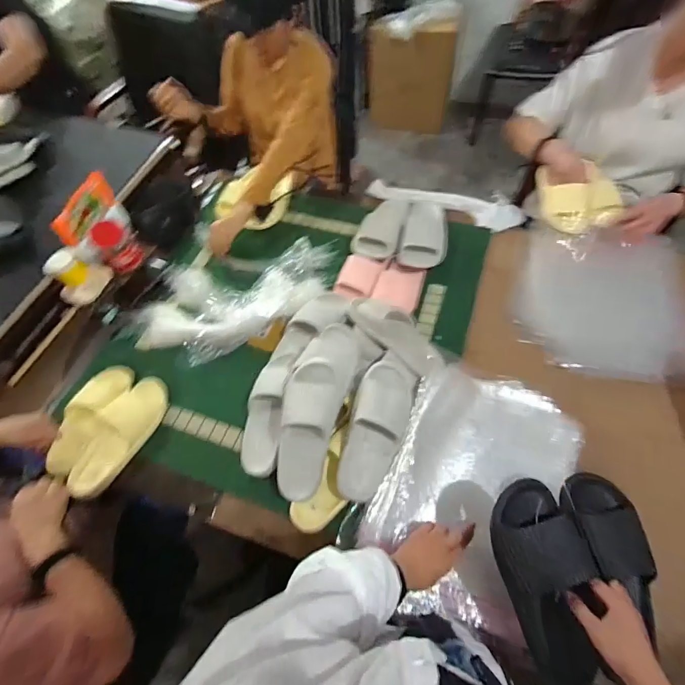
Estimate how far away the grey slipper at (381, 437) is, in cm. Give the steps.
Opposite edges: (394, 356), (357, 502)
True span across the view ~ 29.3 cm
Span in pixels = sqrt((394 - 357)**2 + (502 - 356)**2) = 151 px
Focal length ~ 390 px
Distance = focal length * true span / span in pixels = 390 * 29.3 / 151 = 75.7 cm
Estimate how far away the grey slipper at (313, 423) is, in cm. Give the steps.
Opposite edges: (340, 323), (282, 496)
True span across the view ~ 36.4 cm
Span in pixels = sqrt((340 - 282)**2 + (496 - 323)**2) = 182 px
Distance = focal length * true span / span in pixels = 390 * 36.4 / 182 = 78.0 cm
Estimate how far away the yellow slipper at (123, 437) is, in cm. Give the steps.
Opposite edges: (160, 380), (69, 491)
True span across the view ~ 31.5 cm
Span in pixels = sqrt((160 - 69)**2 + (491 - 380)**2) = 144 px
Distance = focal length * true span / span in pixels = 390 * 31.5 / 144 = 85.3 cm
